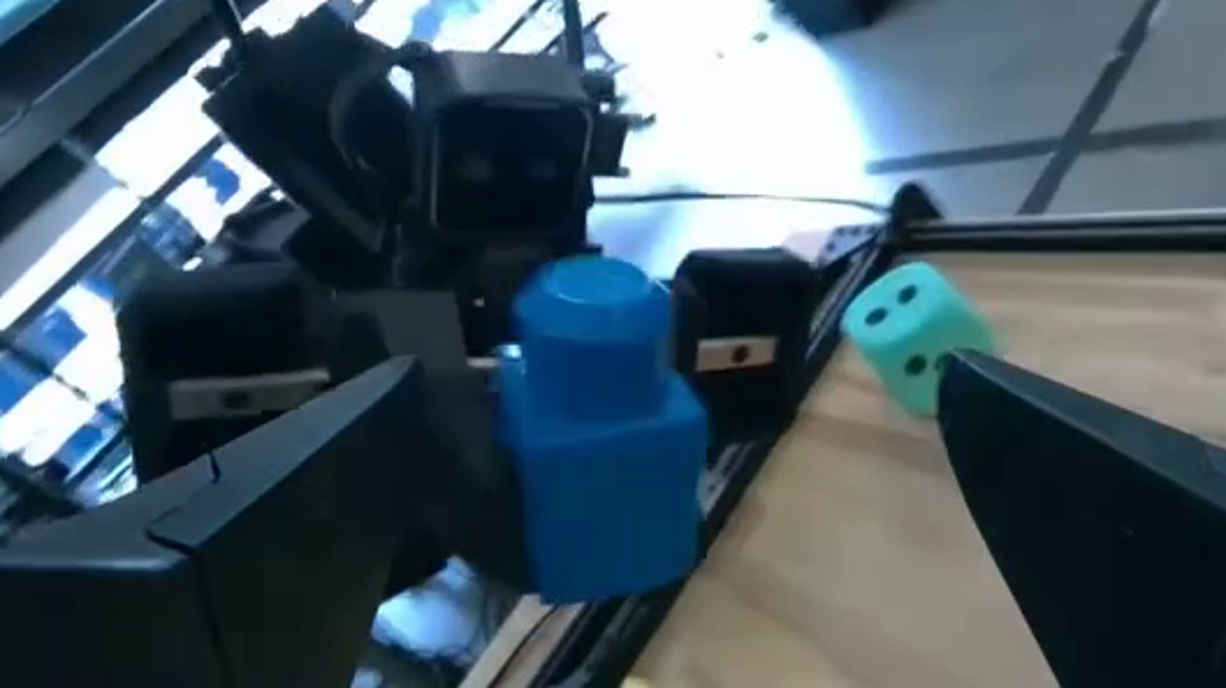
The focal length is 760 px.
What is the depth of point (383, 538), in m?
0.091
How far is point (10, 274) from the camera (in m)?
3.636
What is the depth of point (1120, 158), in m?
1.805
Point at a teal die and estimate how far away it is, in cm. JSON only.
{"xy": [911, 332], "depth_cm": 52.8}
